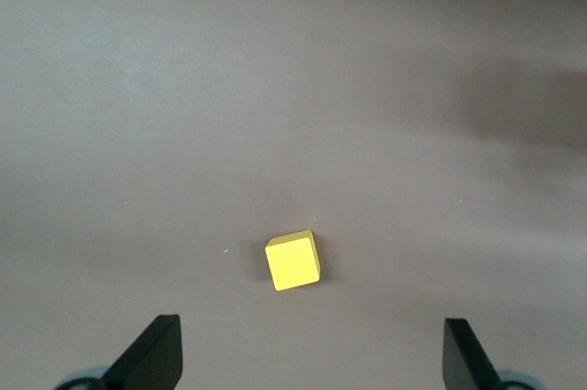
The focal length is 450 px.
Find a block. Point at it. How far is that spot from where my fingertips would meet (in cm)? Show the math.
Where the fingertips would meet: pixel (316, 329), depth ≈ 16.4 cm
Block: pixel (292, 262), depth ≈ 47.9 cm
Ahead = object depth - fingertip depth = 47.9 - 16.4 = 31.5 cm
Right of the fingertips ≈ -4.6 cm
Down from the fingertips ≈ 4.3 cm
Distance = √(ahead² + right² + down²) = √(31.5² + (-4.6)² + 4.3²) = 32.1 cm
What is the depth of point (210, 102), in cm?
51.7
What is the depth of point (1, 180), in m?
0.52
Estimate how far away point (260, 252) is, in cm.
52.6
